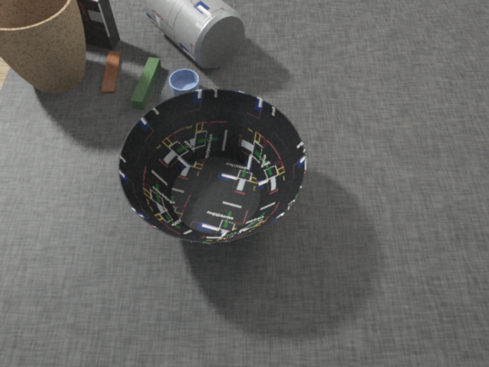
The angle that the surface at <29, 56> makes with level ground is 84 degrees.
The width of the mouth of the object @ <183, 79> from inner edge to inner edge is 32 millimeters.
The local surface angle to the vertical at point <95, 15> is 0 degrees.
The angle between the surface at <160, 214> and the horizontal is 57 degrees.
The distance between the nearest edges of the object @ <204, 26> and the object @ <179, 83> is 10 millimeters.
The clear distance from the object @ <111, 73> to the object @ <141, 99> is 28 millimeters.
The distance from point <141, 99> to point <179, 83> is 51 millimeters.
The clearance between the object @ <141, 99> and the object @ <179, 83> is 22 millimeters.
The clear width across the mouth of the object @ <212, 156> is 161 millimeters.
